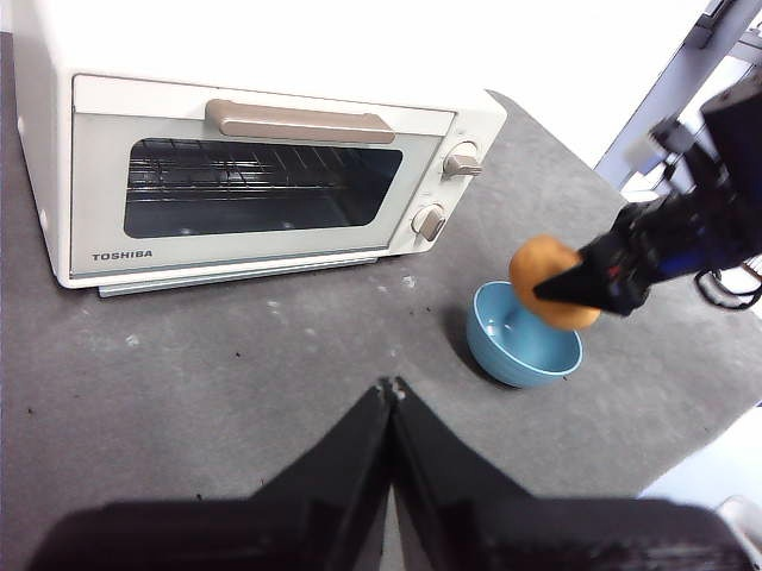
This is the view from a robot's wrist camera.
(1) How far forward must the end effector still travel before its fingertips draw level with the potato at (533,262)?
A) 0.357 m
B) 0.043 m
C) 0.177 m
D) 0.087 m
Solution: A
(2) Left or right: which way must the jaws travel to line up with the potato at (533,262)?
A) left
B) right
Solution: B
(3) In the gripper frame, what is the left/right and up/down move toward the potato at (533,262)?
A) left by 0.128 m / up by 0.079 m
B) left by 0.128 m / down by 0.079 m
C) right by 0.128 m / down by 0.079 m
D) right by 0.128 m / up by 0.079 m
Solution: C
